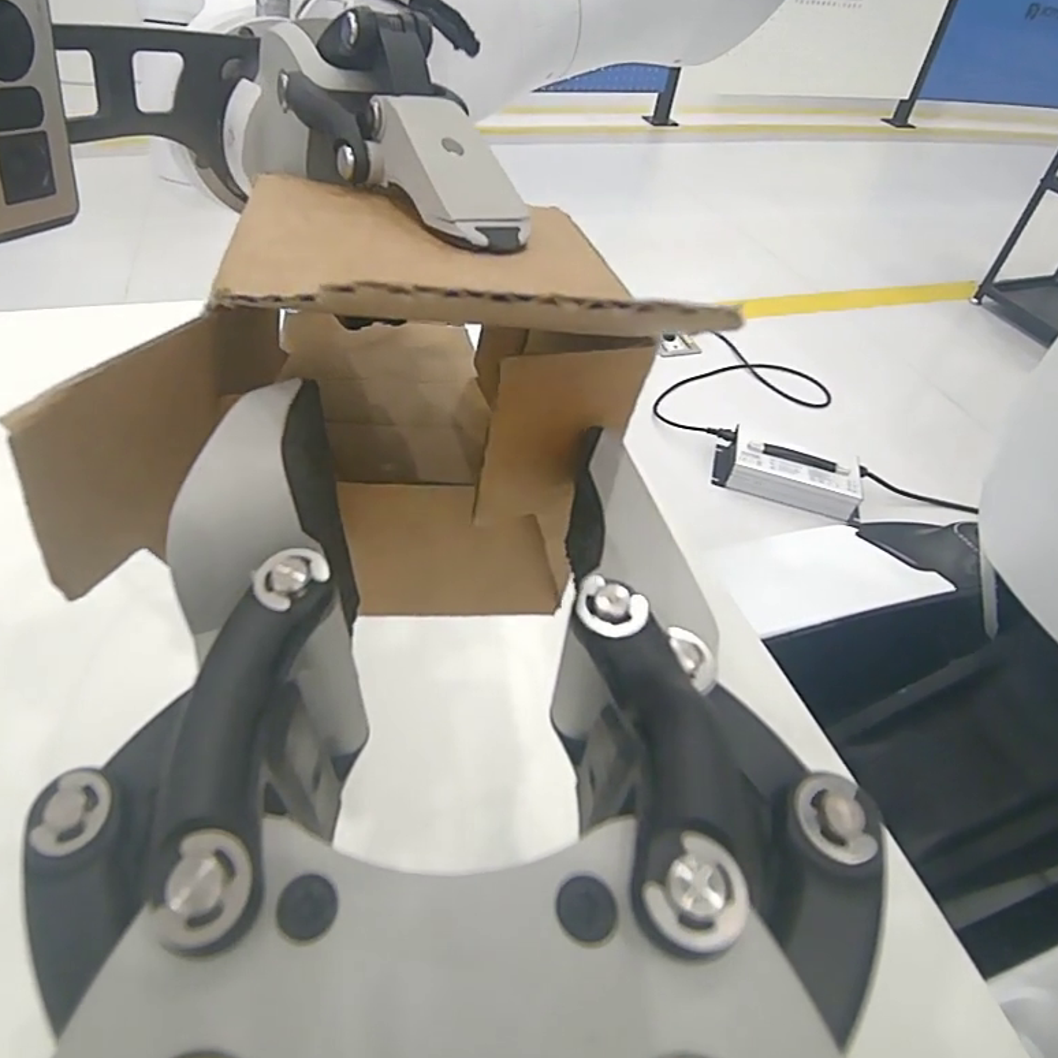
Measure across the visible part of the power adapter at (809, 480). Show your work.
Real size ≈ 28.6 cm
Edge pixels: (714, 454), (861, 495)
Size in the image = sqrt((861 - 714)^2 + (495 - 454)^2) = 153 px
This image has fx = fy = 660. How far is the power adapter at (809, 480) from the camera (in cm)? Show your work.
Distance from the camera = focal length * real size / size in the image = 660 * 28.6 / 153 = 123.4 cm
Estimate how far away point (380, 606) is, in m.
0.151
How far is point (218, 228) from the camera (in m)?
2.097
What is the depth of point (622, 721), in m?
0.075
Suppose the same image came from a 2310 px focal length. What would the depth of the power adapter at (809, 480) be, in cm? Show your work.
Distance from the camera = focal length * real size / size in the image = 2310 * 28.6 / 153 = 431.8 cm
